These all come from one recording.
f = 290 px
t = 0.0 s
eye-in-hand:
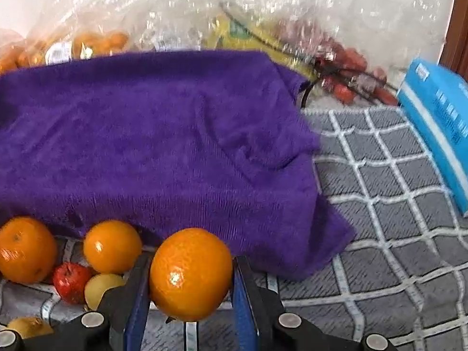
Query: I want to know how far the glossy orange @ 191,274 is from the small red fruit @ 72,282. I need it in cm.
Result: Straight line: 8.8 cm.
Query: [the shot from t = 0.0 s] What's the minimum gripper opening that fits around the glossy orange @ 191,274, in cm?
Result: Somewhere near 3.1 cm.
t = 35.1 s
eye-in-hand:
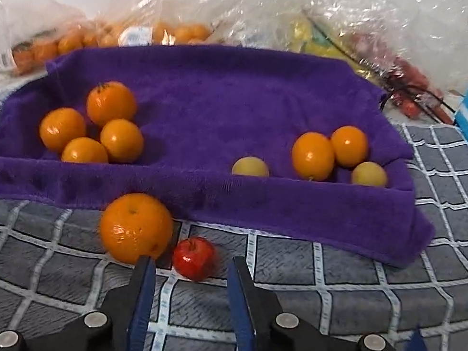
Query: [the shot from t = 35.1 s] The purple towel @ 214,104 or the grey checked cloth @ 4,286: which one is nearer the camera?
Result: Pretty sure it's the grey checked cloth.
